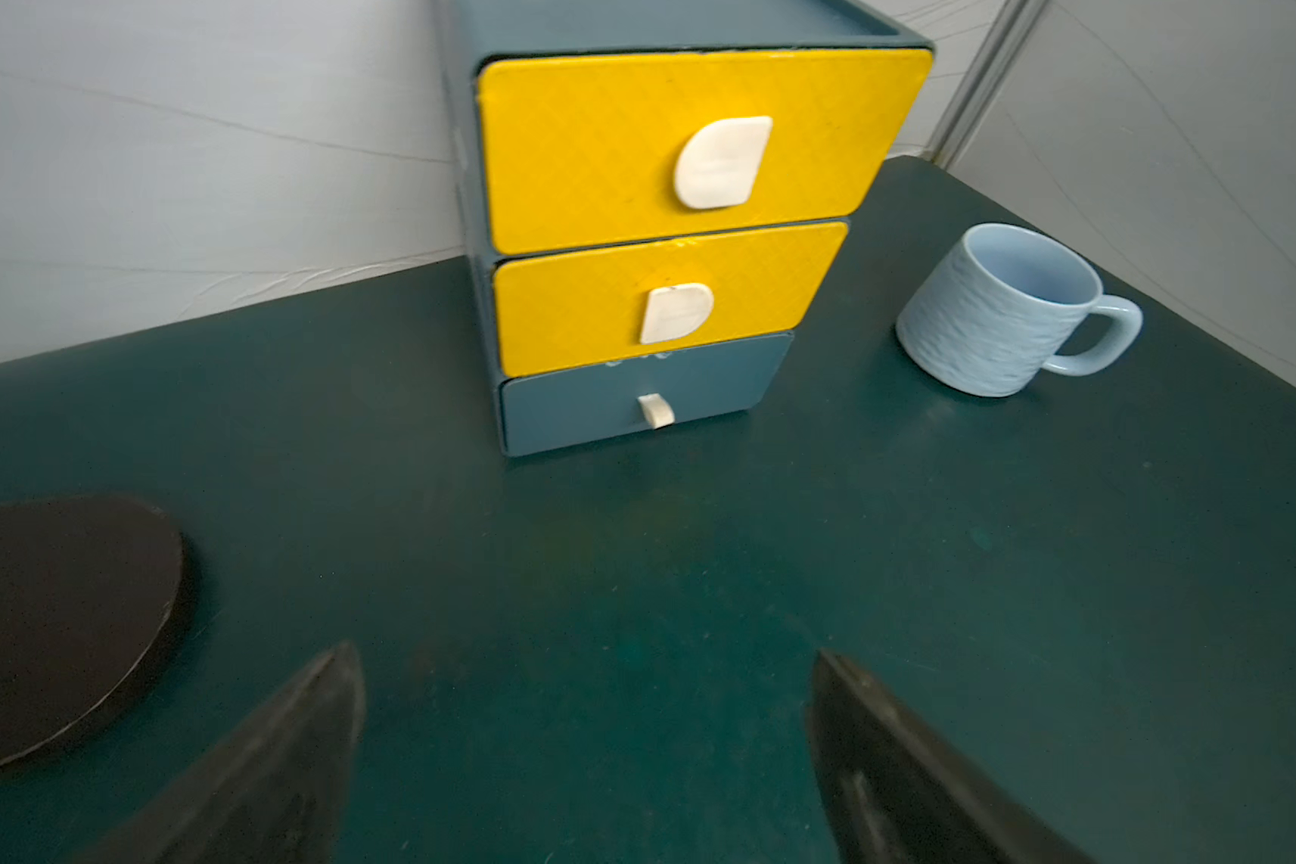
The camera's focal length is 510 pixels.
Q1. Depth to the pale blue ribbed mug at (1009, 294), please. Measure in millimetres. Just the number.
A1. 341

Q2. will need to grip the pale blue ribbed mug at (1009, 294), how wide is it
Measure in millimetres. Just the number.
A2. 136

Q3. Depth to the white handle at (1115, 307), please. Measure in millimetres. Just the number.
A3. 348

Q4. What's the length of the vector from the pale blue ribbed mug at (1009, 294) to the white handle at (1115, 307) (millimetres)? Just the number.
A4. 80

